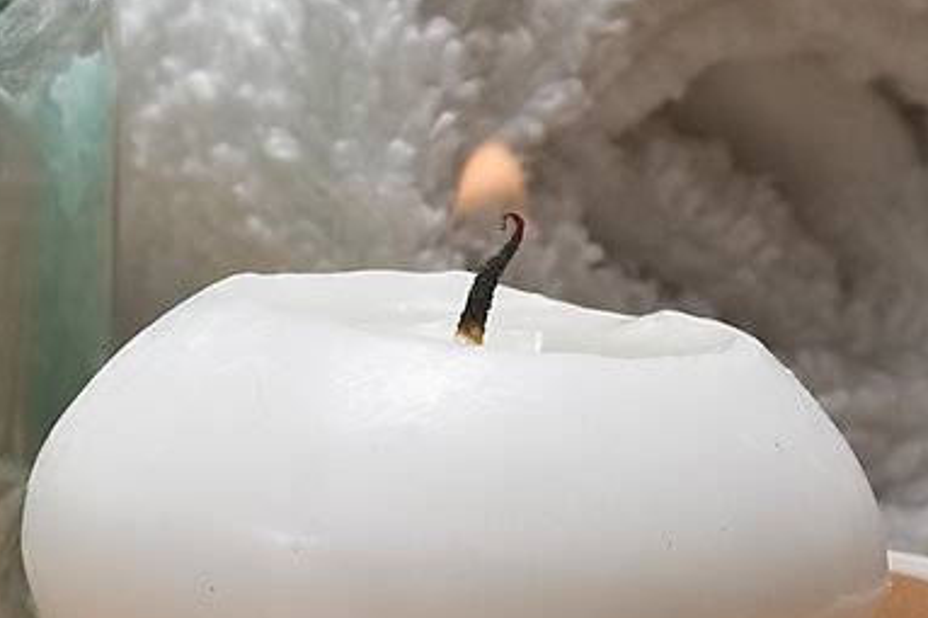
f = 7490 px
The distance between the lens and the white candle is 56 cm.
